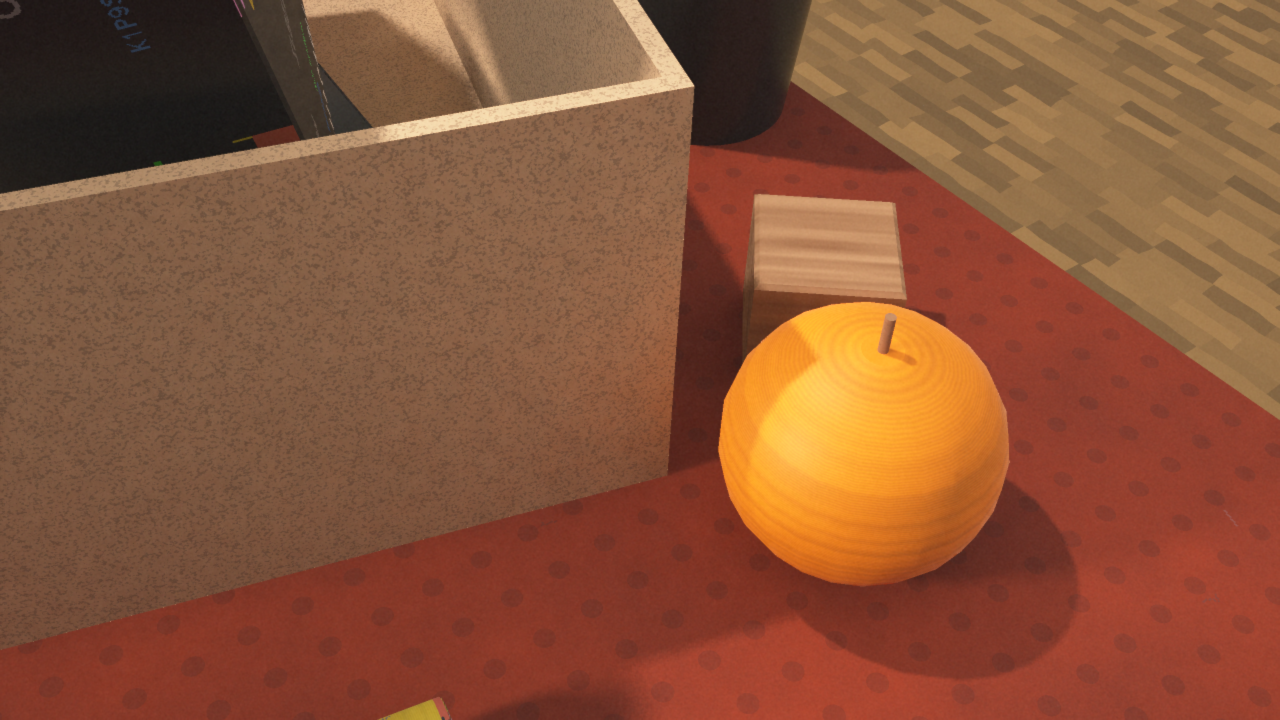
sensor-to-spot at (356, 118) distance:
360 millimetres.
sensor-to-spot at (947, 496) distance:
273 millimetres.
sensor-to-spot at (1104, 227) distance:
1630 millimetres.
sensor-to-spot at (923, 303) distance:
382 millimetres.
sensor-to-spot at (187, 502) distance:
279 millimetres.
sensor-to-spot at (1032, 30) distance:
1957 millimetres.
